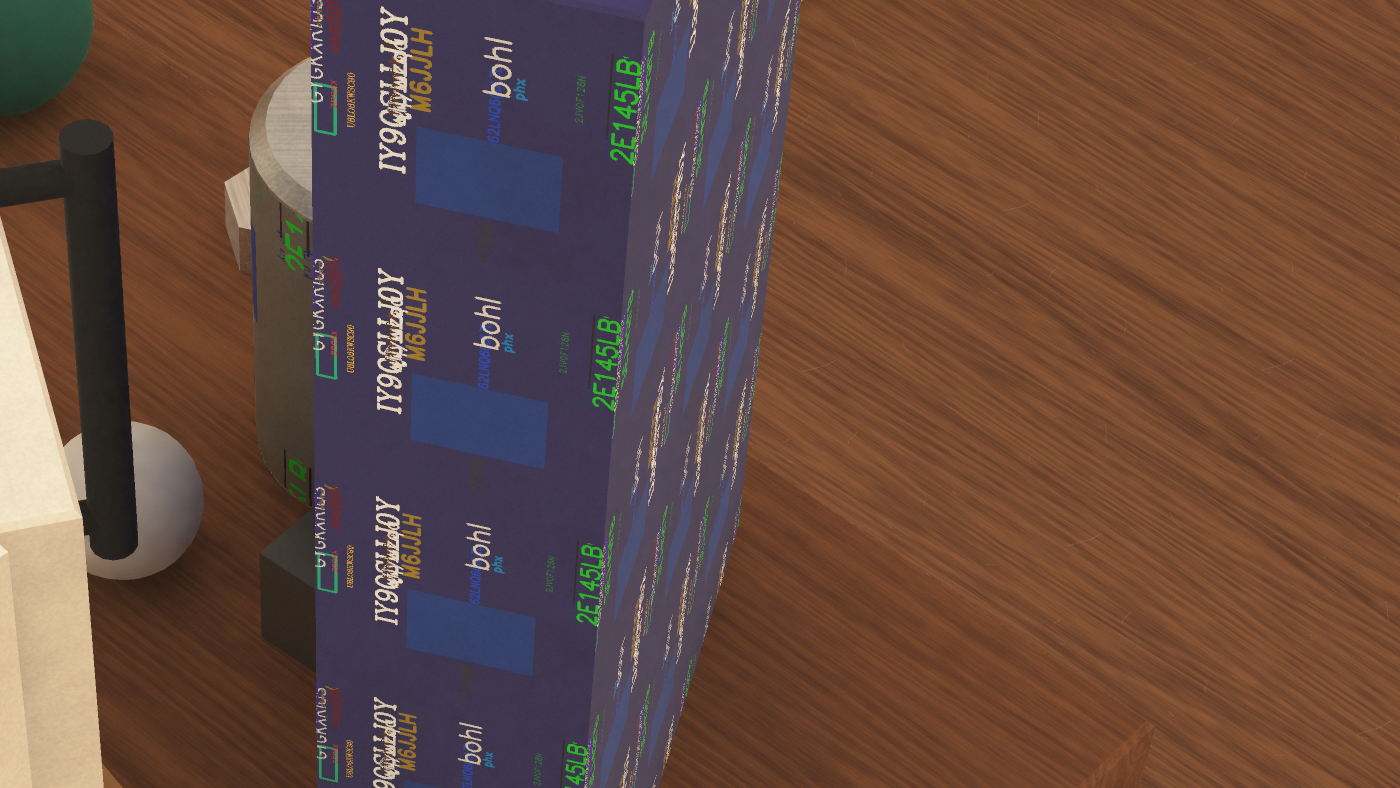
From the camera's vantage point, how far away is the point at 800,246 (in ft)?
7.30

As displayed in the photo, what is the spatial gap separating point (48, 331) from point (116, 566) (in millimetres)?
104

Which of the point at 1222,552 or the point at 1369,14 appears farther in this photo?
the point at 1369,14

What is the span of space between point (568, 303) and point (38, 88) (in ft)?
1.35

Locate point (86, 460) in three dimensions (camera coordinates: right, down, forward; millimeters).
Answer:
(-135, 15, 777)

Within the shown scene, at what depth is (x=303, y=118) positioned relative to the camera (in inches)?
33.68

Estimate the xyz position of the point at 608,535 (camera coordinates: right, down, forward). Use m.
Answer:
(-0.017, 0.026, 0.661)

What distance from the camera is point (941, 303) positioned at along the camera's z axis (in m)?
2.20

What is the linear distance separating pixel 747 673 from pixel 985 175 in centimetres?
142.2

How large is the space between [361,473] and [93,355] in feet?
0.38

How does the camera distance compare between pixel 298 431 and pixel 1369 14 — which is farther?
pixel 1369 14

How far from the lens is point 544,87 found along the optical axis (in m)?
0.58

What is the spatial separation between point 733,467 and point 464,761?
0.18 m

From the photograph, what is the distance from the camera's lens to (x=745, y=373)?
85.2cm

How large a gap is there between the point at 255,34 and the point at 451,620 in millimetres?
1688

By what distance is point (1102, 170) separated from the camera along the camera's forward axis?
2295mm

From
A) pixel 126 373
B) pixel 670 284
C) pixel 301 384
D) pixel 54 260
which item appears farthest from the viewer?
pixel 54 260

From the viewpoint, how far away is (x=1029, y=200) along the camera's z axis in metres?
2.27

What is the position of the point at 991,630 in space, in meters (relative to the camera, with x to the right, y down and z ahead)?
(0.074, 0.060, 0.903)

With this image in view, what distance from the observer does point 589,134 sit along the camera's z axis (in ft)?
1.92

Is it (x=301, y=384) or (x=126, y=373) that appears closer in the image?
(x=126, y=373)

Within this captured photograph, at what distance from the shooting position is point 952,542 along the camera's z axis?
2058 mm

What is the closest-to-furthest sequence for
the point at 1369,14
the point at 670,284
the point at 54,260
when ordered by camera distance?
1. the point at 670,284
2. the point at 54,260
3. the point at 1369,14
